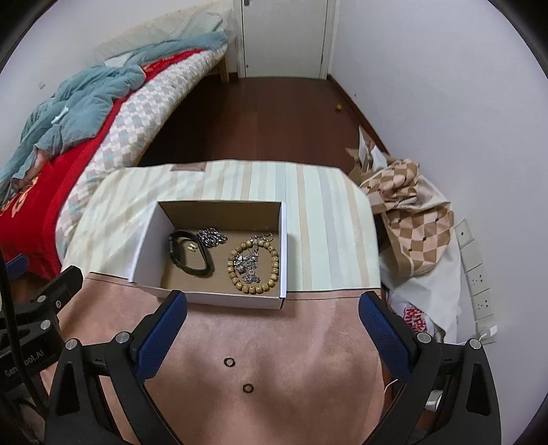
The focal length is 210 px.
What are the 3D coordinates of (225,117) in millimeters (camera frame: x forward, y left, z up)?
(1315, 335, 817)

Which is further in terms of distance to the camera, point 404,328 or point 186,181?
point 186,181

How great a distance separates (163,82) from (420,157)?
1214 millimetres

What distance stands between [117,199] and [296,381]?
0.462 m

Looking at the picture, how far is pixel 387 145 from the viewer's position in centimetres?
103.6

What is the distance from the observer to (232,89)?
1.599 meters

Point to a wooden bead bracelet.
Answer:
(253, 265)

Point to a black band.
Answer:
(190, 255)

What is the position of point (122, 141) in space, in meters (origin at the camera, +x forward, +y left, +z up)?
(0.461, 0.441, 0.267)

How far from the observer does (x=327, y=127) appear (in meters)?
1.265

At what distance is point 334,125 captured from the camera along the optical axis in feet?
4.211

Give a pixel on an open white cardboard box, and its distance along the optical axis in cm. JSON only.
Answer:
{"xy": [151, 236], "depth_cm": 25.0}

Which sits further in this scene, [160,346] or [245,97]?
[245,97]

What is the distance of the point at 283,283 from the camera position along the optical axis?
0.684 feet

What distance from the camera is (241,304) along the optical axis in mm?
241

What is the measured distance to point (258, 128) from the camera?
123.0 cm

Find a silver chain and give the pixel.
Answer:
[212,236]

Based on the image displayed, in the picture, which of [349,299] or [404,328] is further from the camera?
[349,299]

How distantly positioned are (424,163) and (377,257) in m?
0.758

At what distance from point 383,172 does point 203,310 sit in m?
0.711

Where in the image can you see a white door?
(284, 34)

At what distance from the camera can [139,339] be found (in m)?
0.062
